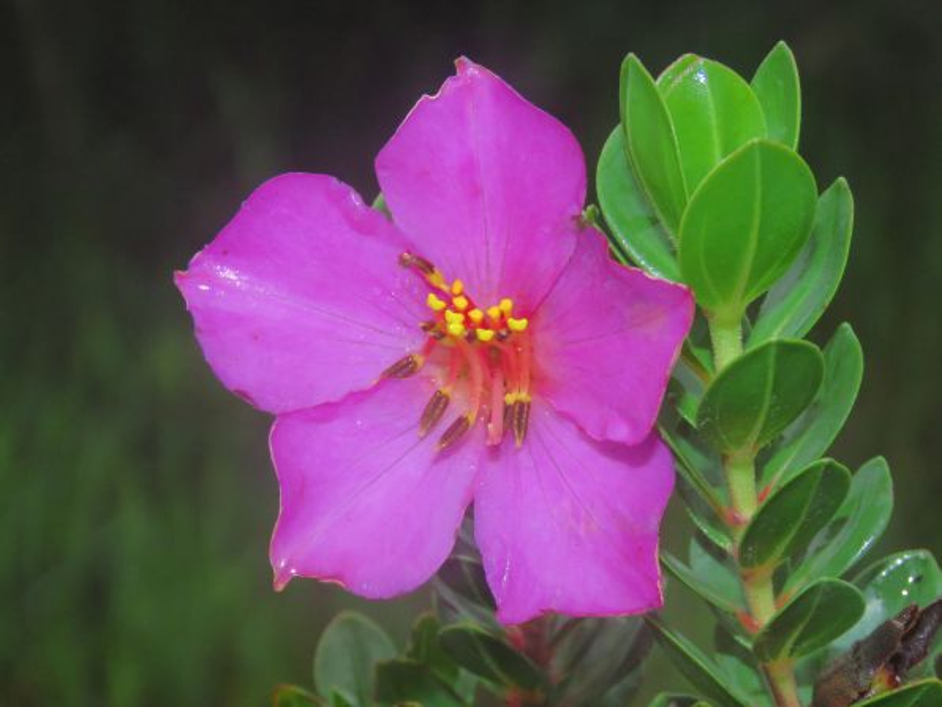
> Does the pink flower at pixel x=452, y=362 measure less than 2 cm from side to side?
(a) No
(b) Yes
(a)
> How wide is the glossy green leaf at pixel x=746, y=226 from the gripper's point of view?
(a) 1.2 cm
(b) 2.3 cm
(a)
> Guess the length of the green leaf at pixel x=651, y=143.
1.9 cm
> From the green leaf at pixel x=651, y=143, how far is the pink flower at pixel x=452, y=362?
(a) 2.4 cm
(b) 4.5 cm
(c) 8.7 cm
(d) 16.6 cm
(b)
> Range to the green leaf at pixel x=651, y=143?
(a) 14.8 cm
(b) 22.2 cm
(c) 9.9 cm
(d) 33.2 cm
(b)
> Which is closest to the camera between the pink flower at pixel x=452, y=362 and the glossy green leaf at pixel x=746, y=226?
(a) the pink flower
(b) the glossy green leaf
(b)
